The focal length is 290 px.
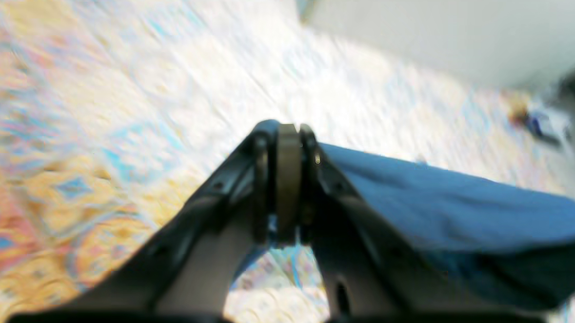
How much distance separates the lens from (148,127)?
0.39m

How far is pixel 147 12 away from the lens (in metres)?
0.50

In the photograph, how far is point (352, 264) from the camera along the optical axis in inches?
2.80

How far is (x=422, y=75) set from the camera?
73.4 centimetres

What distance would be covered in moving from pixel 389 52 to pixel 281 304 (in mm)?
632

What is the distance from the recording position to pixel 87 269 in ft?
0.94

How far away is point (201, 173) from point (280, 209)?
30.3 centimetres

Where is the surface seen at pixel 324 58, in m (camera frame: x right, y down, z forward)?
(0.079, -0.224, 0.620)

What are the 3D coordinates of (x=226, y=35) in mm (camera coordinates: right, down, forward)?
(-117, -241, 544)

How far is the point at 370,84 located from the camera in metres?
0.64

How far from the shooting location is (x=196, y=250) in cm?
6.4

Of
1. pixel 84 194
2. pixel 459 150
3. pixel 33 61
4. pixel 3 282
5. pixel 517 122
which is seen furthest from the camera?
pixel 517 122

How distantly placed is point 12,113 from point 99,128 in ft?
0.31

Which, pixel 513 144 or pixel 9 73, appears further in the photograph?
pixel 513 144

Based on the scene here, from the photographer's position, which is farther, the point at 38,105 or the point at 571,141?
the point at 571,141

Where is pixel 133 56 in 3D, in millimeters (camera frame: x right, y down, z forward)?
(-240, -164, 441)

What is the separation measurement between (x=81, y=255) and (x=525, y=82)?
1.09 meters

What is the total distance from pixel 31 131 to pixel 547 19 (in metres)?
1.00

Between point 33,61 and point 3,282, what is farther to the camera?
point 33,61

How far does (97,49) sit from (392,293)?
20.37 inches

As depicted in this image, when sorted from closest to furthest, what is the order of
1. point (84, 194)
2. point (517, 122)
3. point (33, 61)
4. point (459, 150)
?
1. point (84, 194)
2. point (33, 61)
3. point (459, 150)
4. point (517, 122)

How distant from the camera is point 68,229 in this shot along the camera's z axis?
11.75 inches

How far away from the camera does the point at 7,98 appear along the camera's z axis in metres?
0.34
